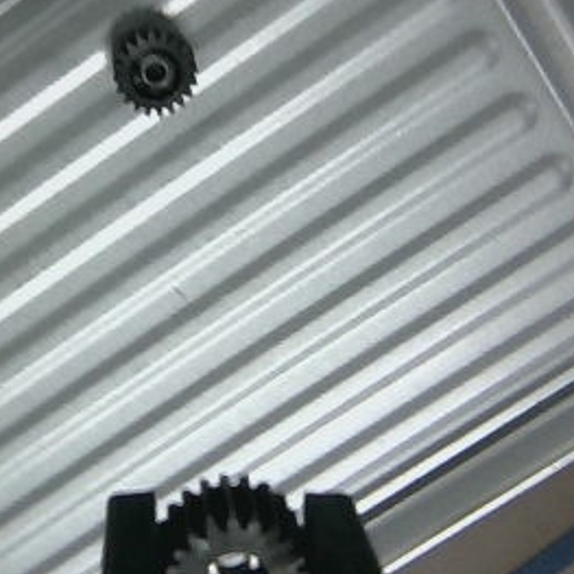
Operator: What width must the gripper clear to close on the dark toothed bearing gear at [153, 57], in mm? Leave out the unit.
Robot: 25
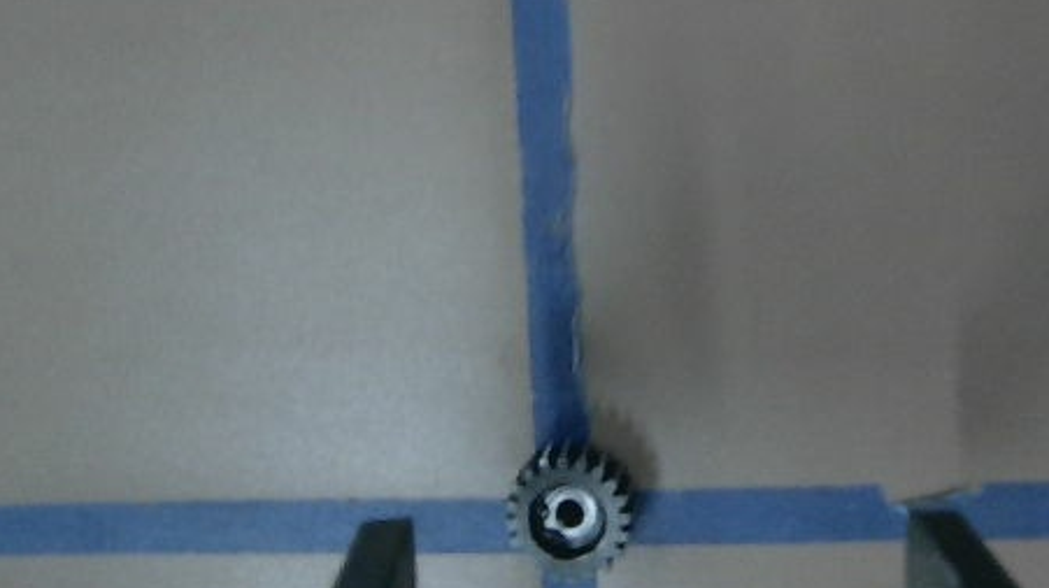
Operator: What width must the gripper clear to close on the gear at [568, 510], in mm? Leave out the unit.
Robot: 21
